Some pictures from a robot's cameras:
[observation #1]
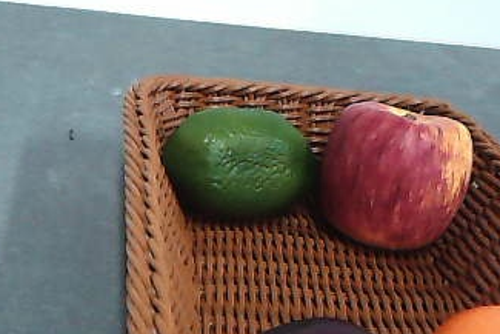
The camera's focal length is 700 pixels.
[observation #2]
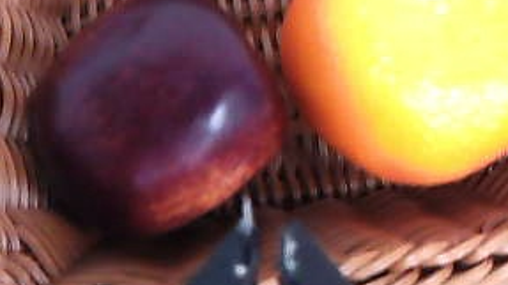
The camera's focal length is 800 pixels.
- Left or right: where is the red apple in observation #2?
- left
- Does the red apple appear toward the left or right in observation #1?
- right
